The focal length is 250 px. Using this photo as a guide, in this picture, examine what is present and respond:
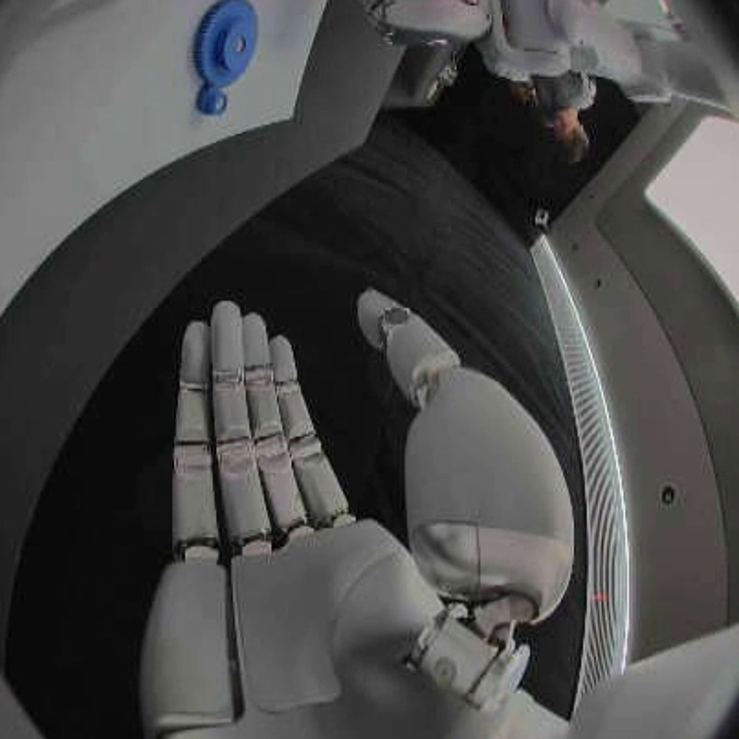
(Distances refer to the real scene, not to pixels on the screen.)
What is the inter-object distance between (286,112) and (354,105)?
285 millimetres

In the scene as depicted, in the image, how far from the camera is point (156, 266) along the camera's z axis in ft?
0.618

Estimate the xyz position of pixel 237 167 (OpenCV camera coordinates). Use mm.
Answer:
(-160, -202, 239)

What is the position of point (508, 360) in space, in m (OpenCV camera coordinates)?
(0.702, -0.041, 1.130)

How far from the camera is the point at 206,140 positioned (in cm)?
16.2

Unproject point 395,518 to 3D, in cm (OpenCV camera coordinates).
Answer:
(6.2, 27.9, 53.5)

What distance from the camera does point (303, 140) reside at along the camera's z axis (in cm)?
35.0

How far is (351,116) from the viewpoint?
464 millimetres

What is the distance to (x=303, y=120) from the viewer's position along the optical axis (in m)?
0.308

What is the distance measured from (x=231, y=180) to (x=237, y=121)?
70 mm

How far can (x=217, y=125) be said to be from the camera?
0.535 feet

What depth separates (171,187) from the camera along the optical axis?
6.21 inches

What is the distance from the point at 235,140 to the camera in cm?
20.6

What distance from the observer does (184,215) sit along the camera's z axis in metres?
0.195

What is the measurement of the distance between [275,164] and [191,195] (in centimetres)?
17.6
